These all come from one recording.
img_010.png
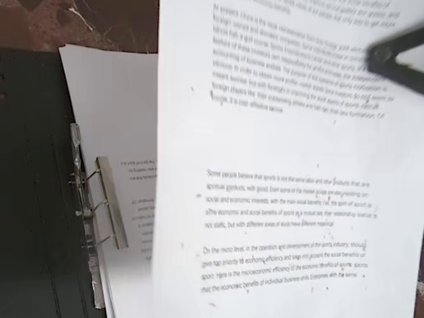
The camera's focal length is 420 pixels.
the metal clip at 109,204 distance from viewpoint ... 306mm
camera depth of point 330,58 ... 280mm
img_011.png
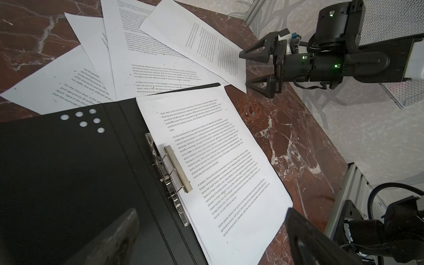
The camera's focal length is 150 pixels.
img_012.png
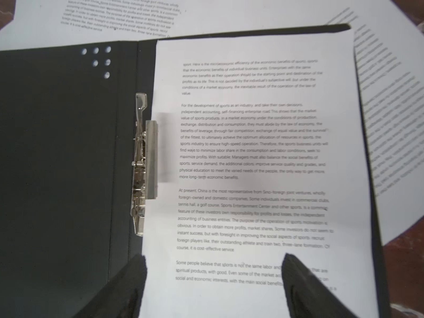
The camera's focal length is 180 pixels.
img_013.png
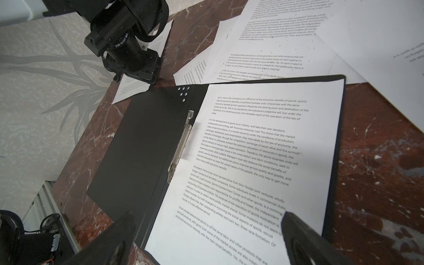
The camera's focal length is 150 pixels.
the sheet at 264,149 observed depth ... 208mm
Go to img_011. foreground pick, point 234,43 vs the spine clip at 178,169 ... the spine clip at 178,169
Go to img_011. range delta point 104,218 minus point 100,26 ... -113mm
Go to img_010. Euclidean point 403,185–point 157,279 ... 190mm
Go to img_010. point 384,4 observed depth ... 301mm
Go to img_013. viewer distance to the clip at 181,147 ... 254mm
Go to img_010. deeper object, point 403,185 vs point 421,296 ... point 421,296
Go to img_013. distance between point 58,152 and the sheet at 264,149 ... 758mm
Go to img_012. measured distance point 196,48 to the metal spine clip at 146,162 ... 132mm
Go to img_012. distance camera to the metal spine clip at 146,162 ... 180mm
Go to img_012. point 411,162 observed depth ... 169mm
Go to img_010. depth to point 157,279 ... 200mm
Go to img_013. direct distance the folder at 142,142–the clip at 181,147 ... 148mm
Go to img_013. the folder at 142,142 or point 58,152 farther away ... point 58,152
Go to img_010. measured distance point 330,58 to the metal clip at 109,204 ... 172mm
